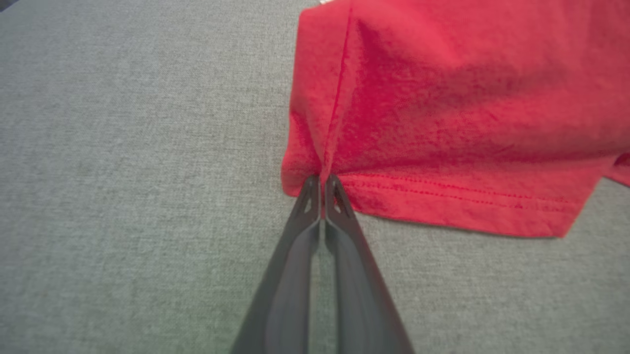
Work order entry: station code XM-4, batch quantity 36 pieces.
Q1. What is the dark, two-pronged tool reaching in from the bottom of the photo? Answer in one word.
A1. Gripper

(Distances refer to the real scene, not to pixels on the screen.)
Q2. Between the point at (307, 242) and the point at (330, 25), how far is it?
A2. 6.9 centimetres

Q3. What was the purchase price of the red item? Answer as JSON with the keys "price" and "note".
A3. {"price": null, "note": "The price can't be told from the photo."}

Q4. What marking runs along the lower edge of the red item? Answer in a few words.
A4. A line of stitching

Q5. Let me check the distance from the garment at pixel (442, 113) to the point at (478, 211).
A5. 5.1 centimetres

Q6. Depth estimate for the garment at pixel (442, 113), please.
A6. 9.3 centimetres

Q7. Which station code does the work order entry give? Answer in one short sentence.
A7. The station code is XM-4.

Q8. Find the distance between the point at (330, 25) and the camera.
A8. 7.7 centimetres

